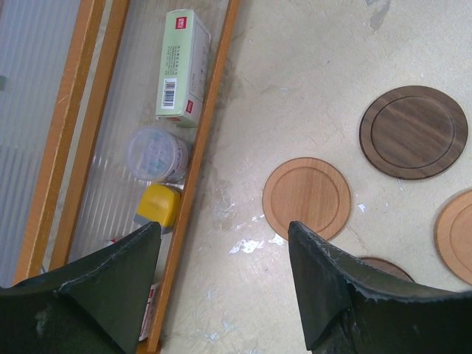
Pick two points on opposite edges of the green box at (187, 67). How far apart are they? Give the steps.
Physical size ~ 5.5 cm
Edges: (160, 65), (207, 70)
Size in pixels = sqrt((207 - 160)**2 + (70 - 65)**2) = 47 px
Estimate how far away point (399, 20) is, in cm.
28.4
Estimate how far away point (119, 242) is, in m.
0.111
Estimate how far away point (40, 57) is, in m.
0.231
